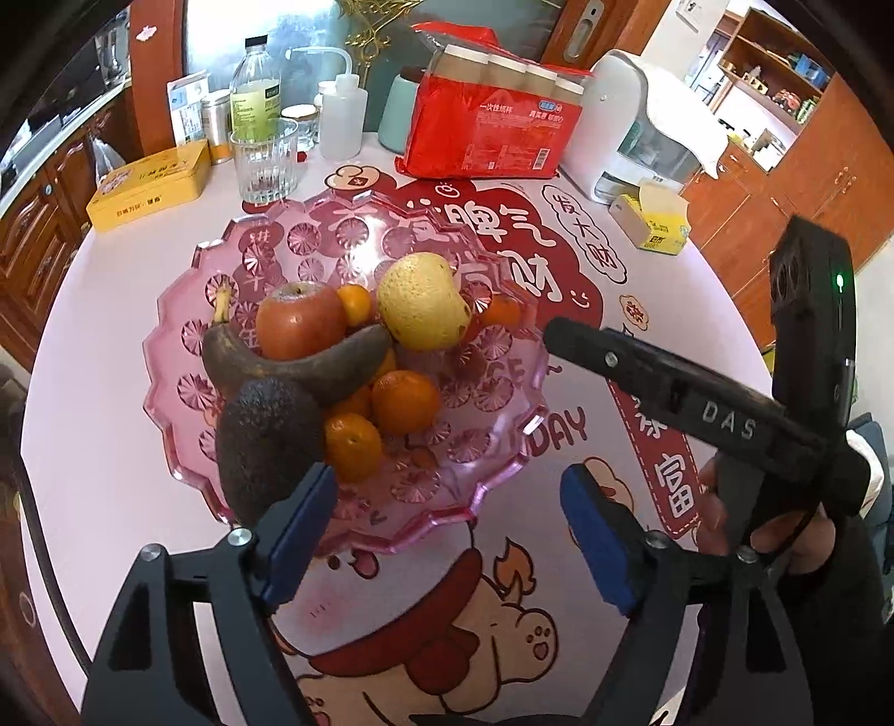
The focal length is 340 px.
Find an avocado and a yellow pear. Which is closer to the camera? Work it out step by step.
Avocado: pixel (265, 440), depth ≈ 12.8 cm
Yellow pear: pixel (422, 301), depth ≈ 21.4 cm
Comparison: 12.8 < 21.4
Closer: avocado
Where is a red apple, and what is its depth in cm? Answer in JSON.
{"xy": [298, 319], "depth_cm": 21.1}
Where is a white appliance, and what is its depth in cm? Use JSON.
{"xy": [648, 129], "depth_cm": 36.5}
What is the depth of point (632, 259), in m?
0.463
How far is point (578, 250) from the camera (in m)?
0.425
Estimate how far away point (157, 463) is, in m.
0.188
